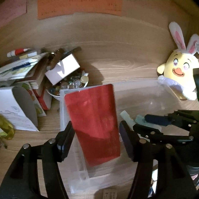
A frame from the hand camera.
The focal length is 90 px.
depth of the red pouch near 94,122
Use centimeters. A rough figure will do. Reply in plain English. The z-distance from the camera to the red pouch near 94,122 is 10 cm.
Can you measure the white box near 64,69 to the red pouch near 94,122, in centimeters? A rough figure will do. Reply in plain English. The distance from the white box near 64,69 to the red pouch near 94,122 is 13 cm.
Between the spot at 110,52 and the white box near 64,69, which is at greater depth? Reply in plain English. From the camera's viewpoint, the farther of the spot at 110,52 and the white box near 64,69 is the spot at 110,52.
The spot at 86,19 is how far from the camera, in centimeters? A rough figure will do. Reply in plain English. Seen from the camera, the spot at 86,19 lies at a depth of 16 cm.
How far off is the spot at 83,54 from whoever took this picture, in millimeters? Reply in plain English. Measured from the camera, the spot at 83,54 is 231 mm away.
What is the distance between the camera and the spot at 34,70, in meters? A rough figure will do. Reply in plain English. The spot at 34,70 lies at roughly 0.14 m from the camera.
